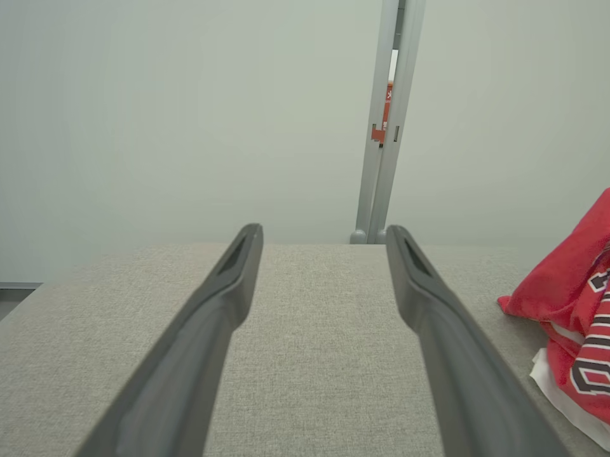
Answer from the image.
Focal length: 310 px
1. How far does the camera sit from pixel 380,348?
283mm
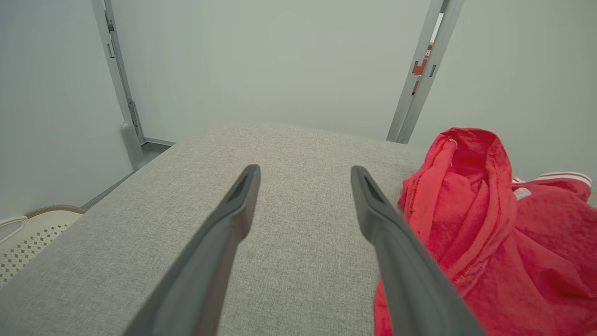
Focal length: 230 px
2. How far does the camera sit from pixel 287,93?
756mm
